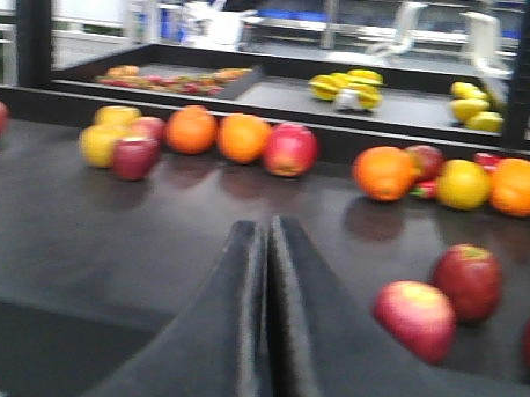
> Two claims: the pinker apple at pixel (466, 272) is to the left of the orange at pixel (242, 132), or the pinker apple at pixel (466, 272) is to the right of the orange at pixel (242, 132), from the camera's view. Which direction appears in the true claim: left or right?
right
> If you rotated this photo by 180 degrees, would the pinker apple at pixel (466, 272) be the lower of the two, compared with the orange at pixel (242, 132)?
no
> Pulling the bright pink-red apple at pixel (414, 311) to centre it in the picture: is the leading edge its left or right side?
left
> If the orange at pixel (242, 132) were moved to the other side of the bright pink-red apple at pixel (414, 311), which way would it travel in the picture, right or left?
right
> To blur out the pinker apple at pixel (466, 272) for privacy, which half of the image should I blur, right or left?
right
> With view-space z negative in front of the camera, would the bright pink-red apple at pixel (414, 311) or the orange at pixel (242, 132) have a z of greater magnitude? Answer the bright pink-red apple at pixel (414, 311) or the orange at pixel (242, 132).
the orange
